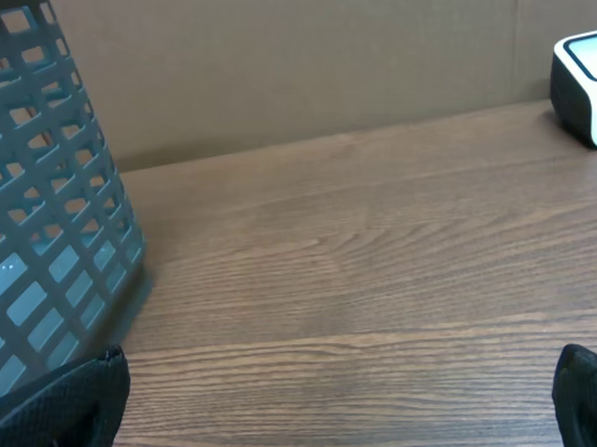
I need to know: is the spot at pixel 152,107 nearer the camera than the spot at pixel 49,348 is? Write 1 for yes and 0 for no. 0
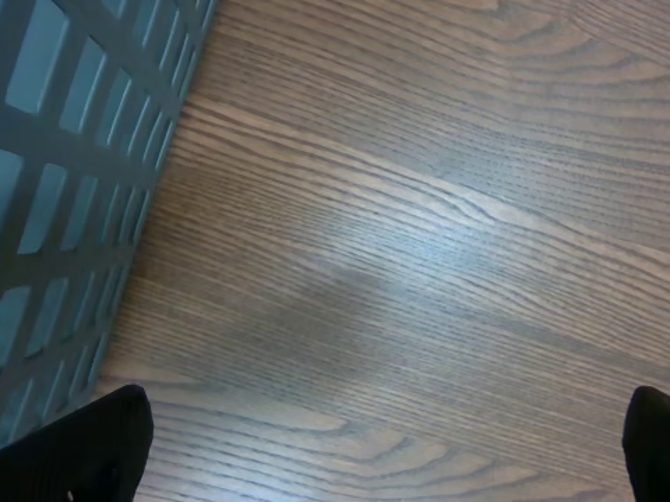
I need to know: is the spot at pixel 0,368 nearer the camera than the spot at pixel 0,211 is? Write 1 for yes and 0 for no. 0
